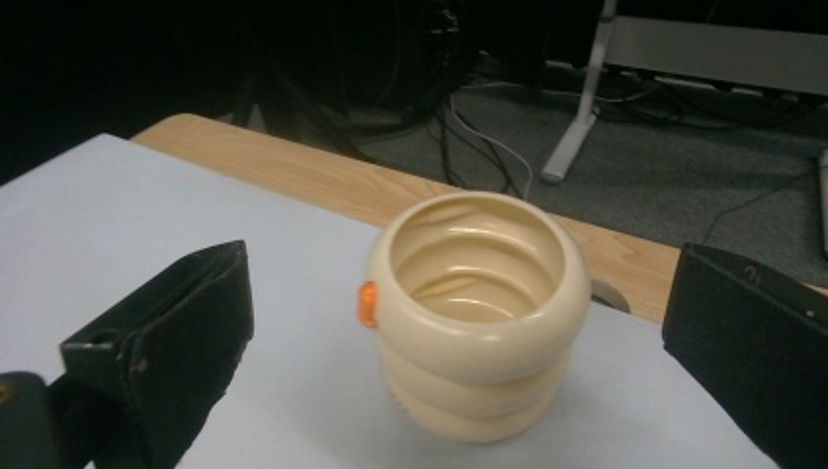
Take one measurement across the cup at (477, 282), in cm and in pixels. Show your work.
Physical size ≈ 12.2 cm
Edges: (423, 424), (511, 198)
Size in the image = sqrt((511 - 423)^2 + (424 - 198)^2) = 243 px
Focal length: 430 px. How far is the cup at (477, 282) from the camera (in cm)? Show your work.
Distance = focal length * physical size / size in the image = 430 * 12.2 / 243 = 21.6 cm
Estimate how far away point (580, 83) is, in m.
1.819
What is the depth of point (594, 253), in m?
0.343
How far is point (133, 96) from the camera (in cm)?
108.5
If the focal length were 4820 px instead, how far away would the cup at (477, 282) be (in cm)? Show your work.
Distance = focal length * physical size / size in the image = 4820 * 12.2 / 243 = 242.0 cm
